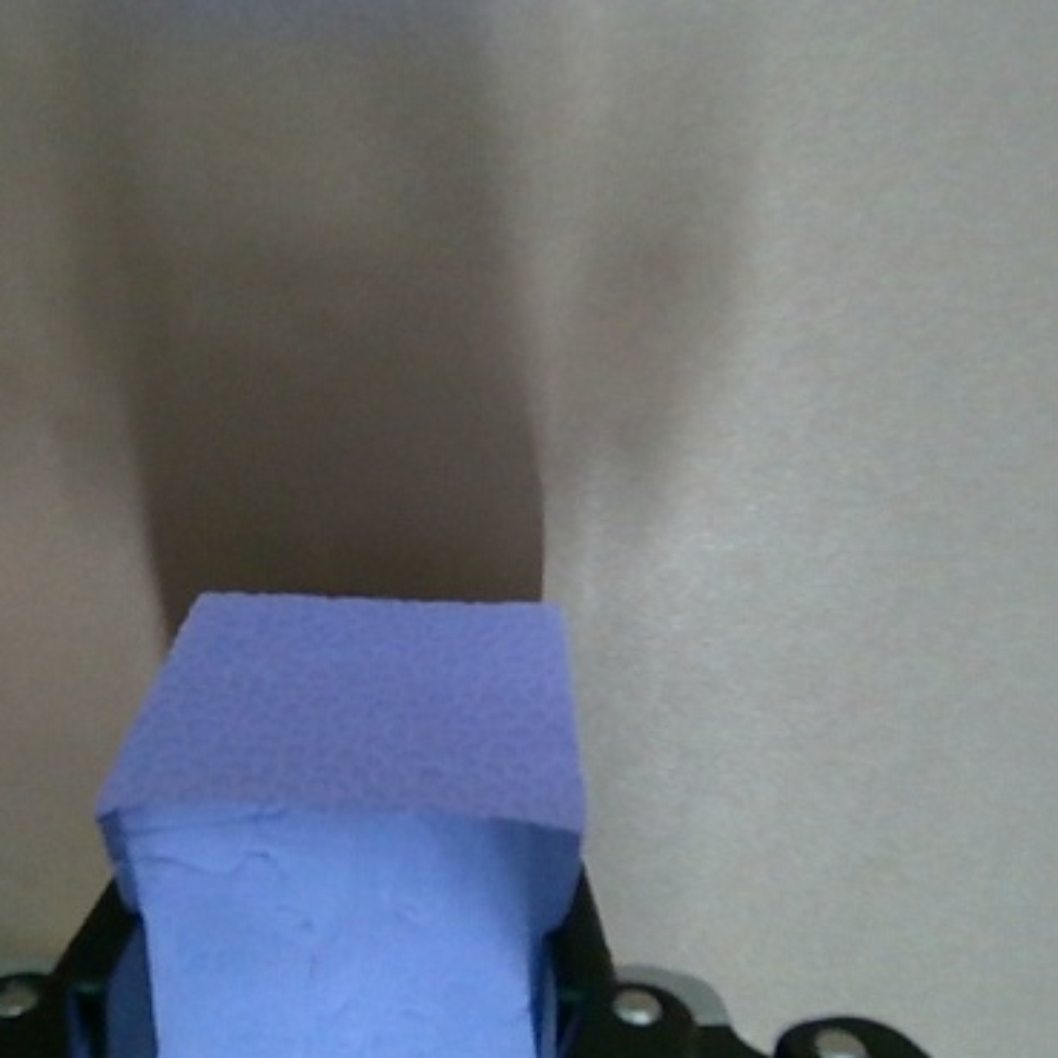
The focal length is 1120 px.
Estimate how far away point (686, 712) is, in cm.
20.0
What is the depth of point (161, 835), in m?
0.130
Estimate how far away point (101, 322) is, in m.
0.183
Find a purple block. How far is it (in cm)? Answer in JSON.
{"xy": [342, 798], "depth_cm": 13.0}
